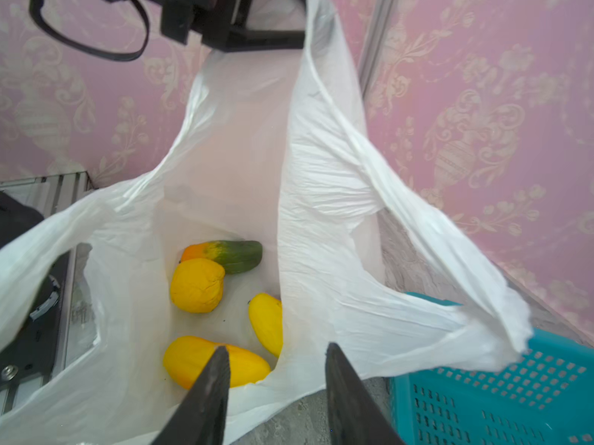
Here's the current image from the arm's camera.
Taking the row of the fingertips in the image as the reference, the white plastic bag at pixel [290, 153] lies above it.
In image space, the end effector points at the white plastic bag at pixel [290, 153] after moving up.
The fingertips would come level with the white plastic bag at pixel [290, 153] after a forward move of 11.8 cm.
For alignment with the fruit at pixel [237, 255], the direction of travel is left.
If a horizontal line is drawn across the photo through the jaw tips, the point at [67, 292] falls above it.
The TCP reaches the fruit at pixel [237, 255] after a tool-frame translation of 5.9 cm to the left, 13.7 cm down and 25.9 cm forward.
